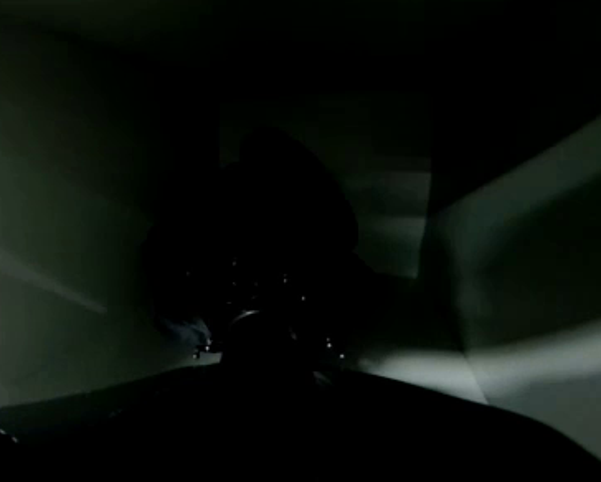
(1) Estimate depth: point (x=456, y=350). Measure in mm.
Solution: 178 mm
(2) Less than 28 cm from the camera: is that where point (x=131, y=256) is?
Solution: yes
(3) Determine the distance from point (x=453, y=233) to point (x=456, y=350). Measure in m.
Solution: 0.109 m
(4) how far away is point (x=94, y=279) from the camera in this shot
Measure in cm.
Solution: 16.3 cm
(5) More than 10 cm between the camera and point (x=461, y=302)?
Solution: yes
